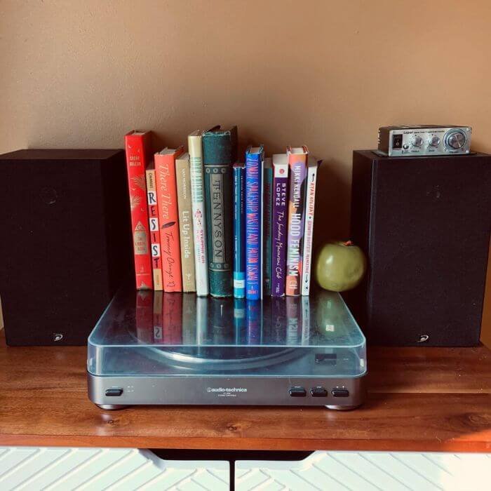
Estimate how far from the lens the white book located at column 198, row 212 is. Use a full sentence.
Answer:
Looking through the camera, the white book located at column 198, row 212 is about 1.26 m away.
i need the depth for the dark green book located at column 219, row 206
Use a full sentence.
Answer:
The dark green book located at column 219, row 206 is at a depth of 1.25 m.
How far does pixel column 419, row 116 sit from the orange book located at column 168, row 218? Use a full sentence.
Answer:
Measured in 3D, the distance from the orange book located at column 168, row 218 to pixel column 419, row 116 is 0.42 m.
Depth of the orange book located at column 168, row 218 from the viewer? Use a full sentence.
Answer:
The orange book located at column 168, row 218 is at a depth of 1.27 m.
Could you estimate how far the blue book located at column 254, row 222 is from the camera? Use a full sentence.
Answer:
The blue book located at column 254, row 222 sits 1.25 m from the camera.
